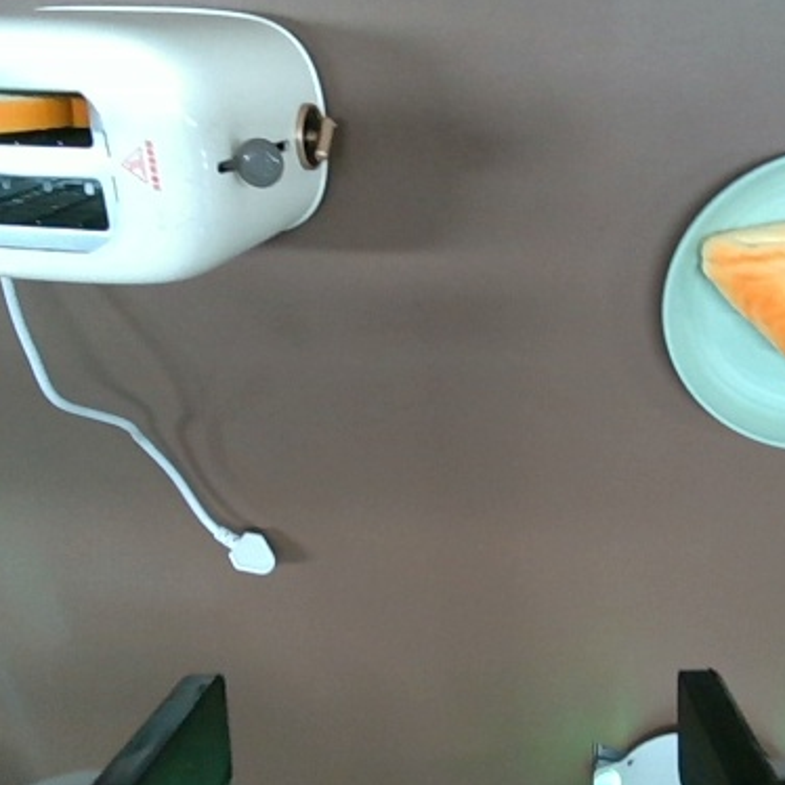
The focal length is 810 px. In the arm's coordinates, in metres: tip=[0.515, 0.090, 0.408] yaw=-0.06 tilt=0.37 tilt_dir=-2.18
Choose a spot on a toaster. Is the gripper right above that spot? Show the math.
Toaster: pixel (192, 158)
Where the gripper would land: (620, 205)
Gap right in the image ≈ -0.195 m
Gap up in the image ≈ 0.054 m
Image right, in the arm's axes = (cos(yaw), sin(yaw)) = (cos(-0.06), sin(-0.06)) = (0.998, -0.060)
Image up, in the arm's axes = (-sin(yaw), cos(yaw)) = (0.060, 0.998)
Move = gap right · image right + gap up · image up = -0.195 · (0.998, -0.060) + 0.054 · (0.060, 0.998) = (-0.191, 0.066) m
Goal = tip + move = (0.515, 0.090) + (-0.191, 0.066) = (0.324, 0.156) m
Distance to move = √((-0.191)² + 0.066²) = 0.202 m
Lined up (within 0.02 m)? 0.202 ≥ 0.02, so no
